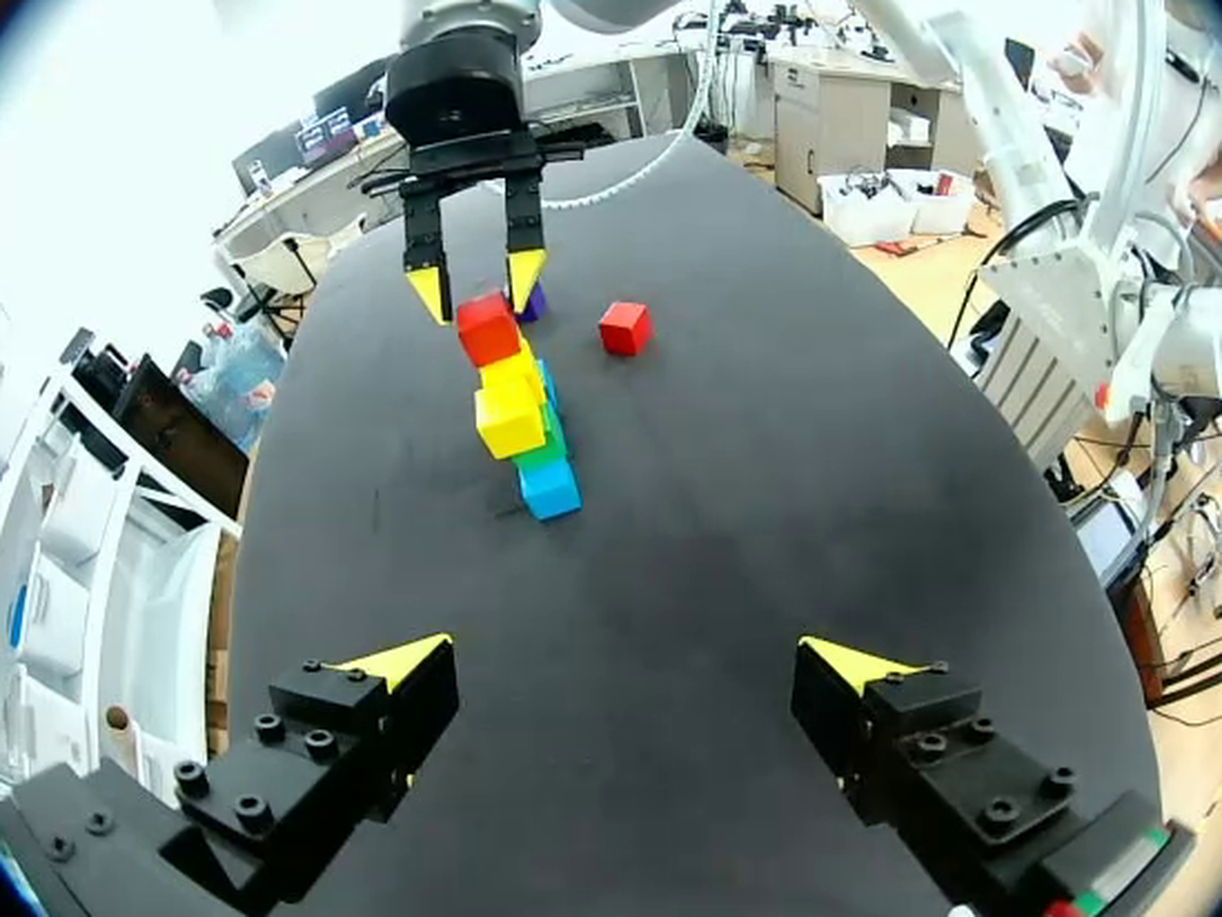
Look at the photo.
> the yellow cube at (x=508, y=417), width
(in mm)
35mm or so.
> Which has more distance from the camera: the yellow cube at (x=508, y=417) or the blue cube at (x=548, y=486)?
The blue cube is more distant.
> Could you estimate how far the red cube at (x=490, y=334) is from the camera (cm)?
It's 25.0cm away.
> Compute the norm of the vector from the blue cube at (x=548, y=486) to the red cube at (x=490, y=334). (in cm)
Straight line: 9.8cm.
